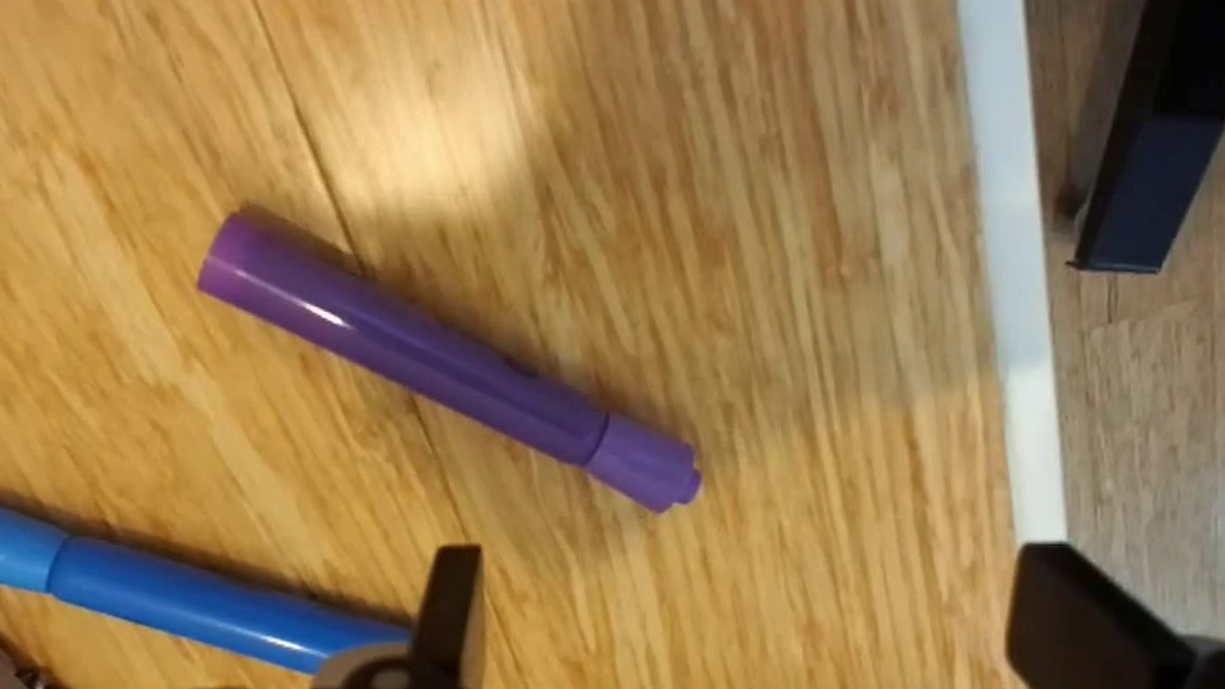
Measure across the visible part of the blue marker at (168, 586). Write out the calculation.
Real size ≈ 1.7 cm
Edge pixels: (156, 629), (176, 560)
Size in pixels = sqrt((176 - 156)^2 + (629 - 560)^2) = 72 px
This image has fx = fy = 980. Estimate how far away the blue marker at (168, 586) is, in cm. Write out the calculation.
Distance from the camera = focal length * real size / size in pixels = 980 * 1.7 / 72 = 23.1 cm
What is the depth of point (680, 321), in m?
0.236
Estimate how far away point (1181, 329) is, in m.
1.052
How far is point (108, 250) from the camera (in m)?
0.223
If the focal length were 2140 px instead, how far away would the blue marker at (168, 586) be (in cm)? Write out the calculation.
Distance from the camera = focal length * real size / size in pixels = 2140 * 1.7 / 72 = 50.5 cm
